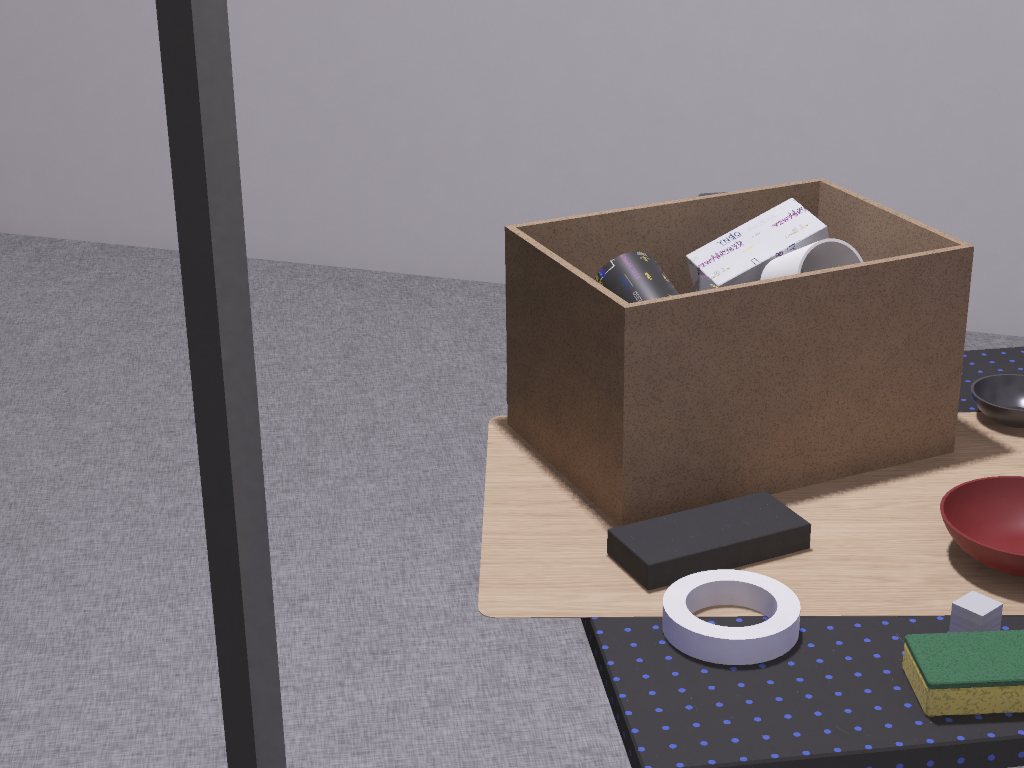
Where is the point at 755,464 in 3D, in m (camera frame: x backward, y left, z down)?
(-1.635, -0.233, 0.077)

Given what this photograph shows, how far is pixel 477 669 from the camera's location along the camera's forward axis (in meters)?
3.032

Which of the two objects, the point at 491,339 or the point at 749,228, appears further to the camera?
the point at 491,339

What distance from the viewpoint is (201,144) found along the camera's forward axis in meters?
1.015

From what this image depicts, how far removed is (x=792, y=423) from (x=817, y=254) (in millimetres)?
181

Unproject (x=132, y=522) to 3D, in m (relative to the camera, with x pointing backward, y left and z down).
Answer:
(-3.562, 0.790, 0.288)

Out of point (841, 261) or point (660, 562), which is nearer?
point (660, 562)

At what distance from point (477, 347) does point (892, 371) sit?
280.4cm

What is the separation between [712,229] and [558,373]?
276 millimetres

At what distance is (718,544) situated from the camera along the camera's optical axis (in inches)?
59.52

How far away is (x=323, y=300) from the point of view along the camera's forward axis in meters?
4.766

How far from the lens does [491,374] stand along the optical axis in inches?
167.88

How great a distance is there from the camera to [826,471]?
1.676 metres

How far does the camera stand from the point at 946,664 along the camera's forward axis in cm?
132.2

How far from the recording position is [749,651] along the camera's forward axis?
137.6 centimetres

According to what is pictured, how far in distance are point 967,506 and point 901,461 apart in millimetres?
146

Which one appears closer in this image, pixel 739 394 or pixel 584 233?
pixel 739 394

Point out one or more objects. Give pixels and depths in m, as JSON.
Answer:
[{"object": "box", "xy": [707, 539], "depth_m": 1.520}]
